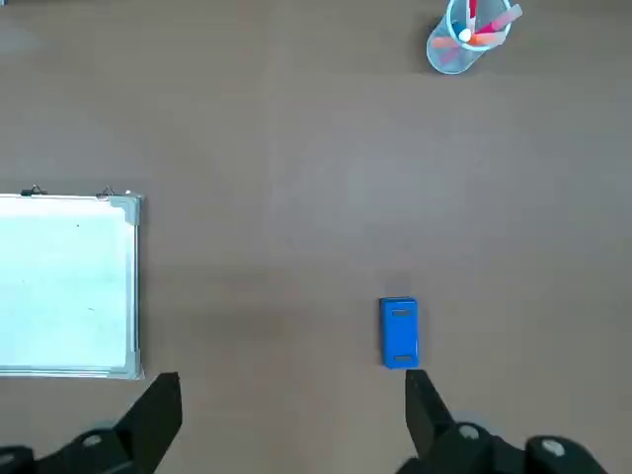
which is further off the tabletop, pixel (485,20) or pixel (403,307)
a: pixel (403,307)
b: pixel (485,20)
b
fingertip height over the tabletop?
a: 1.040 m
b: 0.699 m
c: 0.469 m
c
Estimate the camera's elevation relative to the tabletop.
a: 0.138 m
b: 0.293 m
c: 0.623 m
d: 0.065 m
c
